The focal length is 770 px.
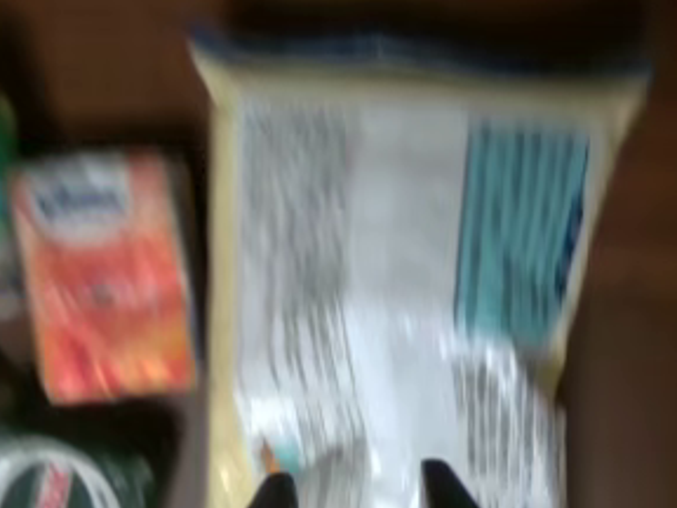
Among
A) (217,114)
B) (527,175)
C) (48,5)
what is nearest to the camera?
(527,175)

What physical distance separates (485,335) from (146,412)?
0.448 ft

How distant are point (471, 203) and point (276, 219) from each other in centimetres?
5.3

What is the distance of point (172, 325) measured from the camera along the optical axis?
0.237 m

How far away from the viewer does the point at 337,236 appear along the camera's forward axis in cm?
20.0

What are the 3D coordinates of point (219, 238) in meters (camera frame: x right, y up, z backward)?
(-0.035, 0.004, -0.224)

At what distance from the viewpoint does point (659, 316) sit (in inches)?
9.68

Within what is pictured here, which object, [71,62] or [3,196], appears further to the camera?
[71,62]

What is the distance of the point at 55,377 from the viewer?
24.3 centimetres

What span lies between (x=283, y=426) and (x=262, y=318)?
3.9 cm

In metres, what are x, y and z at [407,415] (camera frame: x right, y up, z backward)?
(0.019, -0.045, -0.212)

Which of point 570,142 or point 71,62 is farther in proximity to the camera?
point 71,62

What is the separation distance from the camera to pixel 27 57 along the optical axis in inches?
10.40

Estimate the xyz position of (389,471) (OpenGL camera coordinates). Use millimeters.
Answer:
(15, -64, -224)

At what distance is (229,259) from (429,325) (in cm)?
6.5

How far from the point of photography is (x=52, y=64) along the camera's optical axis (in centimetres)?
26.3

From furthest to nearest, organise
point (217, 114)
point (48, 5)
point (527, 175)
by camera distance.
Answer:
point (48, 5) → point (217, 114) → point (527, 175)

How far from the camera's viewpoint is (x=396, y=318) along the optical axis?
7.66 inches

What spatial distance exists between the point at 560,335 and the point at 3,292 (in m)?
0.170

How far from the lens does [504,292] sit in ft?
0.630

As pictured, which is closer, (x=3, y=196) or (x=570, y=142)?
(x=570, y=142)

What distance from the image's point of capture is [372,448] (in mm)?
227

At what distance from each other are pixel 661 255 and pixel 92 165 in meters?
0.183
